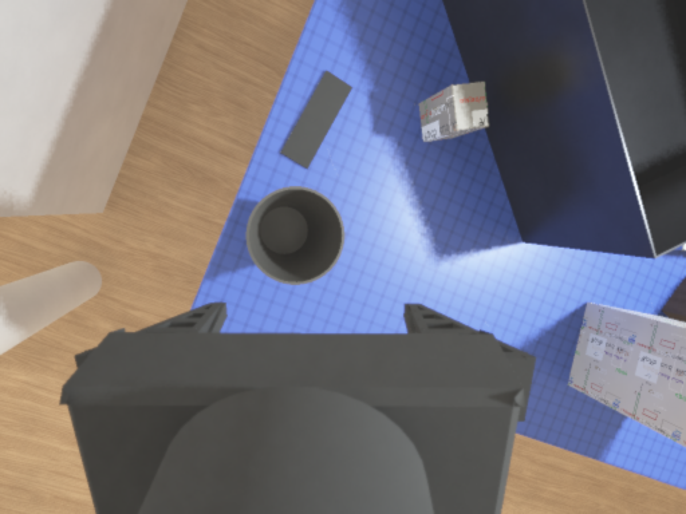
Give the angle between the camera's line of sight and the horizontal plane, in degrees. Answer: 76
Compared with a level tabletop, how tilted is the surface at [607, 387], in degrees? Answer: 90
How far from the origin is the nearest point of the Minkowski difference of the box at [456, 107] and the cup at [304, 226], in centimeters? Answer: 12.3
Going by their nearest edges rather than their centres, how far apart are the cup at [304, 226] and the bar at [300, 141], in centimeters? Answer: 3.6
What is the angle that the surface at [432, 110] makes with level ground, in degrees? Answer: 90
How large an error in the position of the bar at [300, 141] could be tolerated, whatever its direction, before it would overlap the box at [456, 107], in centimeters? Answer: 6.5
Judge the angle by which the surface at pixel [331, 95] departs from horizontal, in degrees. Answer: 0
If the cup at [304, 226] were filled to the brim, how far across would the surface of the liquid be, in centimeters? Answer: 6.7
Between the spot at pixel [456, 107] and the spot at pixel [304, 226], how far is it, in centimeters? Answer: 16.4
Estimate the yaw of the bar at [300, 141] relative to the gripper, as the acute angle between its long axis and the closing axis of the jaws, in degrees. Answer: 61
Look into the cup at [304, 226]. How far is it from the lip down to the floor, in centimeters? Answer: 8.7
